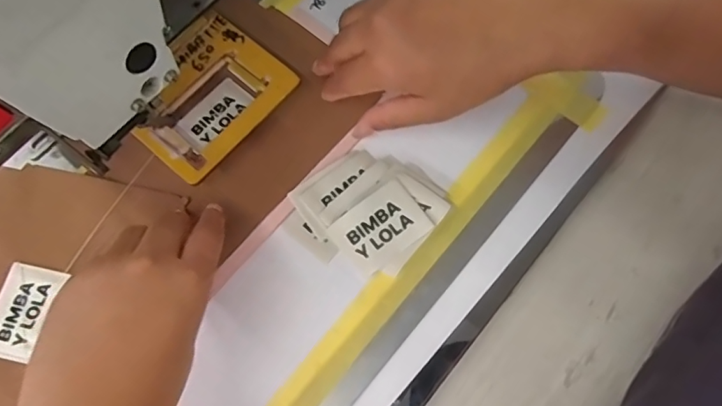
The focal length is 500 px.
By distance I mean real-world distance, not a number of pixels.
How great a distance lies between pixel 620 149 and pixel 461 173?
0.395 ft

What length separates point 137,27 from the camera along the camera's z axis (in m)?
0.24

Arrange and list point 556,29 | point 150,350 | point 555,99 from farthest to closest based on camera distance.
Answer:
point 555,99 → point 556,29 → point 150,350

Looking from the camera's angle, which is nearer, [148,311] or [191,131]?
[148,311]

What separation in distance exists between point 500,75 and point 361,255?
13.6 centimetres

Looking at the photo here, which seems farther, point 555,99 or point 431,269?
point 555,99

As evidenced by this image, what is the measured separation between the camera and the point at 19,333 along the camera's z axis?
0.32 m

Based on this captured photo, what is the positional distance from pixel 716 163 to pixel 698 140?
0.065 feet

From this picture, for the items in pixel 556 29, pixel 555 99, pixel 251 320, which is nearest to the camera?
pixel 556 29

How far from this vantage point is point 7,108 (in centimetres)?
21.5

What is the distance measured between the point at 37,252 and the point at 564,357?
35.1 cm

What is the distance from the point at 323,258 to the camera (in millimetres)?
323

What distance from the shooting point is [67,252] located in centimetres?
33.3

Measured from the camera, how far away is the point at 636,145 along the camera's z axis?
0.35m

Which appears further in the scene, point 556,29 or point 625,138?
point 625,138

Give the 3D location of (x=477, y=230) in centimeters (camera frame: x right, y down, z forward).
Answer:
(7.6, 1.8, 32.4)

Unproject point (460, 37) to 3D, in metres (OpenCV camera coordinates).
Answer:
(0.053, -0.089, 0.267)

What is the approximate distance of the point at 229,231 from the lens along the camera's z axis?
13.08 inches

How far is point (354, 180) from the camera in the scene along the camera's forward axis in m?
0.33

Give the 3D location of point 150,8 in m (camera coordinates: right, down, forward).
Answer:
(-0.102, -0.094, 0.241)

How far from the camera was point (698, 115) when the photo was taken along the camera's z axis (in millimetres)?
359

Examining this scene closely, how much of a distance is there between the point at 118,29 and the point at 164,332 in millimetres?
143

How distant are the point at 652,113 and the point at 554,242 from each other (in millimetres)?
124
